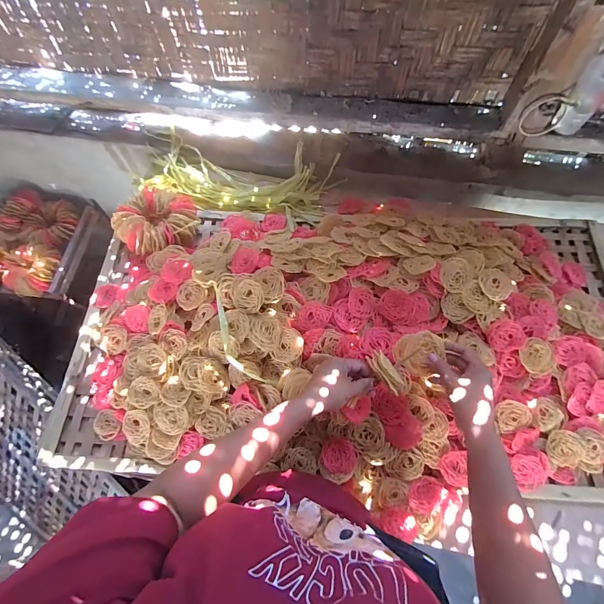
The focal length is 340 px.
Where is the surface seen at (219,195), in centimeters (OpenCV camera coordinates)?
(-22.3, -28.5, 92.0)

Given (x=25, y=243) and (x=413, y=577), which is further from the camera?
(x=25, y=243)

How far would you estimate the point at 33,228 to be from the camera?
4.108 ft

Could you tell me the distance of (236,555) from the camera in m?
0.26

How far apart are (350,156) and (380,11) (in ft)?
1.02

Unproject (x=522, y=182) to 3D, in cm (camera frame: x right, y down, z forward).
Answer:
(57.5, -31.3, 89.3)

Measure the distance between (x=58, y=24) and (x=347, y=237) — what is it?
879mm

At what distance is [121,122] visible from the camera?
1.02m

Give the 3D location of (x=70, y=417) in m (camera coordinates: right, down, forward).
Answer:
(-0.487, 0.244, 0.720)

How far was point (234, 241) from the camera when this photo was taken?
758mm

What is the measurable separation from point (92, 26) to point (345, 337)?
955 millimetres

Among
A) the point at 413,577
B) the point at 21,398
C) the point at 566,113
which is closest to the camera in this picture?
the point at 413,577

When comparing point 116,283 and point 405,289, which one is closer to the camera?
point 405,289

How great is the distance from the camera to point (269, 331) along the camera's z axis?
638 mm

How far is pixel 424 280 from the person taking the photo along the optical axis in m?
0.68

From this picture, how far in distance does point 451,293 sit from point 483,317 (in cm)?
7.3

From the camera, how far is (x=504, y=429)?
620 millimetres

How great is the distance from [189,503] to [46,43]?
114.9 cm

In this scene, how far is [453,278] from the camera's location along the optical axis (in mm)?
672

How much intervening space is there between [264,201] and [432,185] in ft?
1.48

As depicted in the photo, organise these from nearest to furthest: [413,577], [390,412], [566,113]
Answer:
[413,577]
[390,412]
[566,113]

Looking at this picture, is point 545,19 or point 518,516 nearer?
point 518,516

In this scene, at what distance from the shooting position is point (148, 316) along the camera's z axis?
73.0 centimetres
